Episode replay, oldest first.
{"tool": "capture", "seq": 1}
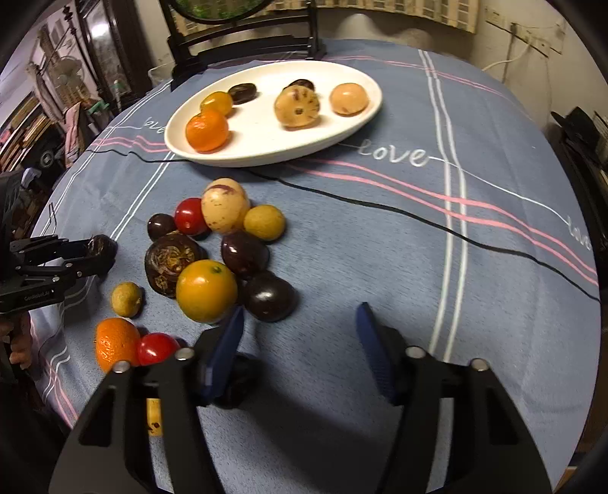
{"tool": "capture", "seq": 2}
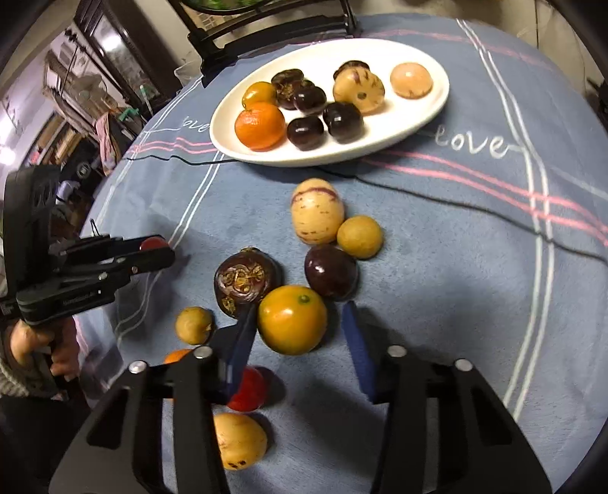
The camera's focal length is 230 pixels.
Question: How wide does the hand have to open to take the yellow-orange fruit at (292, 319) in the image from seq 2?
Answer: 3.5 cm

